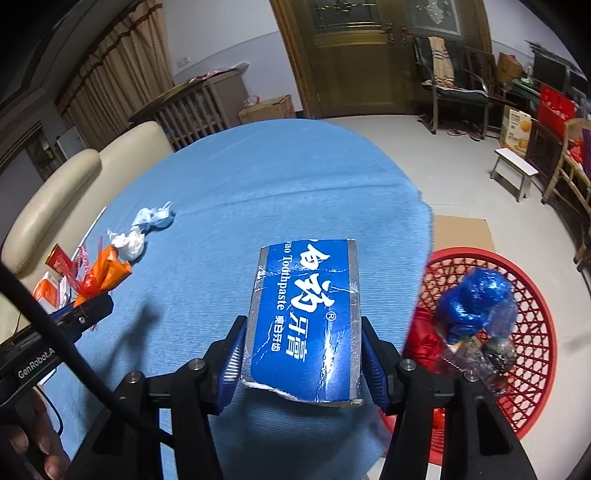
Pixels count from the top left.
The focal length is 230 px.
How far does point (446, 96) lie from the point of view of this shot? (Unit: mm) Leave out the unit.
1152
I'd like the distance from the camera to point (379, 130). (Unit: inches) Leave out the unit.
67.8
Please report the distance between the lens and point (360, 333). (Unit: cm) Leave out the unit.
9.2
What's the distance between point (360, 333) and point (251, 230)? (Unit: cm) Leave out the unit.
18.2
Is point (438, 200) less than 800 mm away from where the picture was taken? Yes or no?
no
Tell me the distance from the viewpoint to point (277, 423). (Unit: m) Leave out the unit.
0.120
